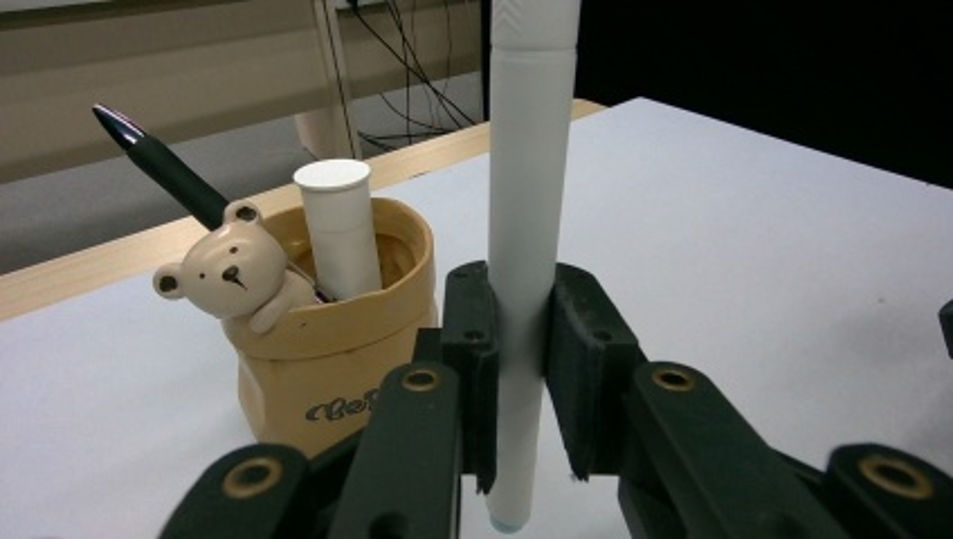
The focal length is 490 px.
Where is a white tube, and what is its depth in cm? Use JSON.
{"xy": [331, 180], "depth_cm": 16.8}
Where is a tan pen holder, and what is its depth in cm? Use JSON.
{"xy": [315, 364], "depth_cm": 15.8}
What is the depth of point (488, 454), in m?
0.078
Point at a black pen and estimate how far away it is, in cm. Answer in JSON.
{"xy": [153, 158], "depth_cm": 15.8}
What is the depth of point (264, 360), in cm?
15.6
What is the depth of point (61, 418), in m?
0.213
